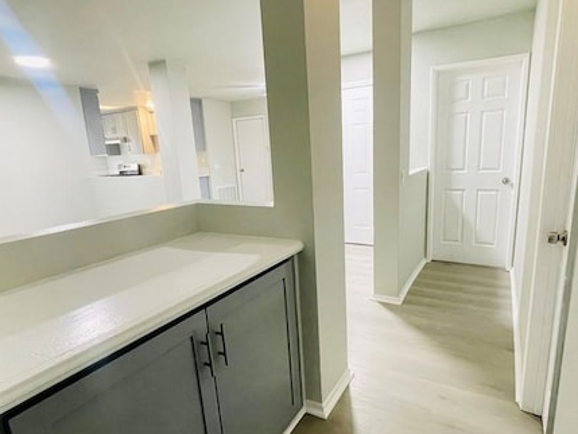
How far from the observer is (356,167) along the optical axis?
14.6 ft

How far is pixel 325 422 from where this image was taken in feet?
5.48

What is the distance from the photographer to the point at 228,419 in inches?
48.1

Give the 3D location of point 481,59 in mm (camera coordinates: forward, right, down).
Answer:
(3135, 1752, -1415)

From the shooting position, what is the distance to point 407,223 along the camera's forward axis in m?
3.00

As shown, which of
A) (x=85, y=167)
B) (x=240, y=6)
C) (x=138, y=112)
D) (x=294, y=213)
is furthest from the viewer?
(x=138, y=112)

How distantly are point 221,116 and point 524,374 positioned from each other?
632cm

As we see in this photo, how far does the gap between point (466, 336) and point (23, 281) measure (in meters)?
2.40

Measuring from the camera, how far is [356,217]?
461 cm

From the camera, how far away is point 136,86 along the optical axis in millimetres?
5349

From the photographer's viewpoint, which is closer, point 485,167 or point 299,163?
point 299,163

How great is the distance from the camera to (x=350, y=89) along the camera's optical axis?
421 centimetres

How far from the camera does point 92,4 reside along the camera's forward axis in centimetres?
264

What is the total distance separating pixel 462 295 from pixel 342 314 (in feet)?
5.04

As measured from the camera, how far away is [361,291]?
310 cm

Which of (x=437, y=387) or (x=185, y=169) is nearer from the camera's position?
(x=437, y=387)

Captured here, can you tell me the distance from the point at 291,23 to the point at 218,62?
10.4ft

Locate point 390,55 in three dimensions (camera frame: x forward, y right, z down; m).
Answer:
(2.49, 0.72, -1.13)

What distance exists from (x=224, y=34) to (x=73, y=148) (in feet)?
10.4

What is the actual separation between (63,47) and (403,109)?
10.6 ft

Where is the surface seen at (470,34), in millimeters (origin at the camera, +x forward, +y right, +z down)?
(3168, 1664, -1655)

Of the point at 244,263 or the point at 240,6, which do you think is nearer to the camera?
the point at 244,263

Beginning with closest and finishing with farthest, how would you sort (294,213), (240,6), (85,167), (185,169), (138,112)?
(294,213), (240,6), (185,169), (85,167), (138,112)
